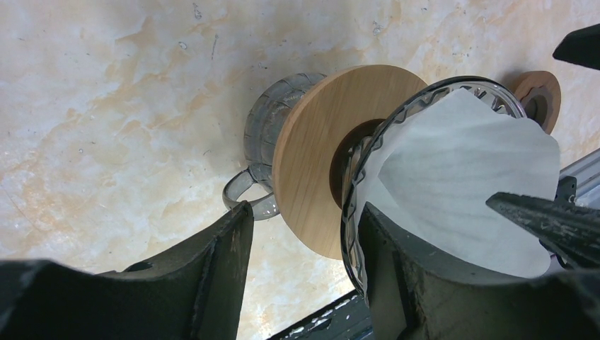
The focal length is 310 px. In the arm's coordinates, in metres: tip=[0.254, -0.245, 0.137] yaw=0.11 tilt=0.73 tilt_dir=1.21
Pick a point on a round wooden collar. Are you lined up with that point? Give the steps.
Round wooden collar: pixel (359, 95)
Spot straight below the gripper: (291, 197)
Error right in the image ~ 0.037 m
Error up in the image ~ 0.054 m
Image right, in the arm's axes = (cos(yaw), sin(yaw)) = (cos(0.11), sin(0.11)) = (0.994, 0.110)
Image up, in the arm's axes = (-sin(yaw), cos(yaw)) = (-0.110, 0.994)
Move = error right * image right + error up * image up = 0.037 * (0.994, 0.110) + 0.054 * (-0.110, 0.994) = (0.031, 0.058) m
Target = tip + move = (0.254, -0.245) + (0.031, 0.058) = (0.285, -0.187) m
Distance to move = sqrt(0.031**2 + 0.058**2) = 0.066 m
Lined up (within 0.02 m)? 0.066 >= 0.02, so no
